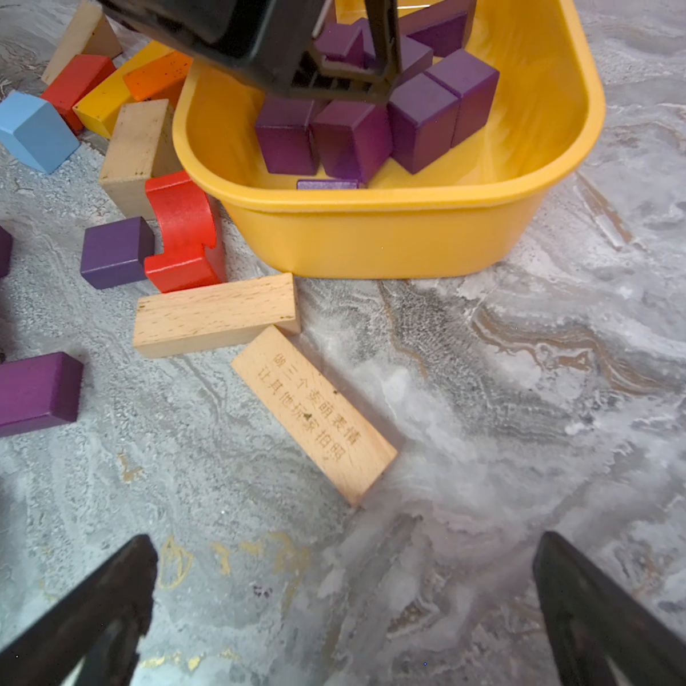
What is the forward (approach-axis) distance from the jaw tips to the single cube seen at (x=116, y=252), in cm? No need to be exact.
13
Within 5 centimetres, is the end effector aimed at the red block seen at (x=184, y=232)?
No.
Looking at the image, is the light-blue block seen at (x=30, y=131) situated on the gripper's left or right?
left
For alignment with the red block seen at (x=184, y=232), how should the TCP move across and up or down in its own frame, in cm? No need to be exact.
left by 8; up by 4
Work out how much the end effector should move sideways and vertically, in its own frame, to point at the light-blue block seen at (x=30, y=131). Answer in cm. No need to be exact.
left by 19; up by 9
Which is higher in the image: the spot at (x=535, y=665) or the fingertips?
The fingertips.
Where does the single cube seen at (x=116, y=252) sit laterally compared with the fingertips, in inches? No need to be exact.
left by 5
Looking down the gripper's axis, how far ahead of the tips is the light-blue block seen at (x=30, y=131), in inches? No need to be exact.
8
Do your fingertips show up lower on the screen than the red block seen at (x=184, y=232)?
Yes.
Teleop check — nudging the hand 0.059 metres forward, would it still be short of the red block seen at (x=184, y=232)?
Yes.
